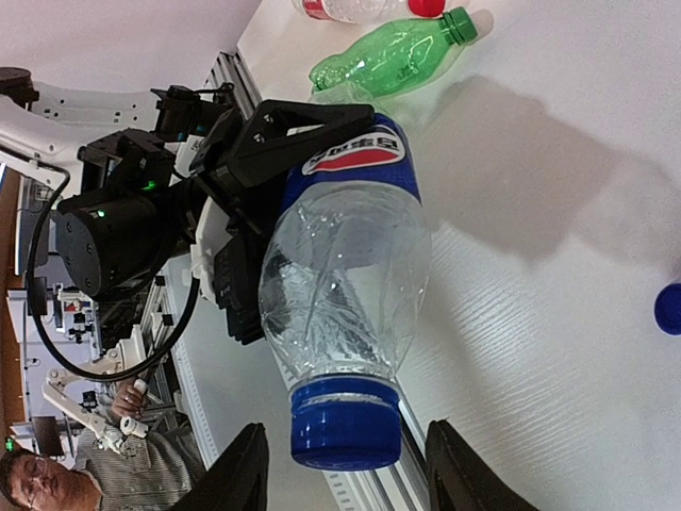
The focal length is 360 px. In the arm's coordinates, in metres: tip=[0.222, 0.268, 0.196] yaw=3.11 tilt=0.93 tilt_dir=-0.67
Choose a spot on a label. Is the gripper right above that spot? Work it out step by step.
Label: at (377, 157)
Where the gripper would land: (346, 441)
Gap right in the picture ~ -0.029 m, ignoring height (the point only appears right of the landing spot because of the viewpoint)
Gap up in the picture ~ 0.099 m
Picture right, in the arm's axes = (cos(yaw), sin(yaw)) = (cos(3.11), sin(3.11)) = (-1.000, 0.032)
Picture up, in the arm's axes = (-sin(yaw), cos(yaw)) = (-0.032, -1.000)
Move = gap right * picture right + gap up * picture up = -0.029 * (-1.000, 0.032) + 0.099 * (-0.032, -1.000) = (0.026, -0.100) m
New position = tip + move = (0.222, 0.268) + (0.026, -0.100) = (0.248, 0.168) m
Length of the move = sqrt(0.026**2 + (-0.100)**2) = 0.103 m
Lined up (within 0.02 m)? 0.103 >= 0.02, so no
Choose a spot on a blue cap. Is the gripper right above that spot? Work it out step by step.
Blue cap: at (346, 430)
Where the gripper would land: (346, 441)
Gap right in the picture ~ 0.010 m
Gap up in the picture ~ 0.009 m
Picture right, in the arm's axes = (cos(yaw), sin(yaw)) = (cos(3.11), sin(3.11)) = (-1.000, 0.032)
Picture up, in the arm's axes = (-sin(yaw), cos(yaw)) = (-0.032, -1.000)
Move = gap right * picture right + gap up * picture up = 0.010 * (-1.000, 0.032) + 0.009 * (-0.032, -1.000) = (-0.010, -0.009) m
New position = tip + move = (0.222, 0.268) + (-0.010, -0.009) = (0.212, 0.259) m
Length of the move = sqrt((-0.010)**2 + (-0.009)**2) = 0.013 m
Lined up (within 0.02 m)? 0.013 < 0.02, so yes
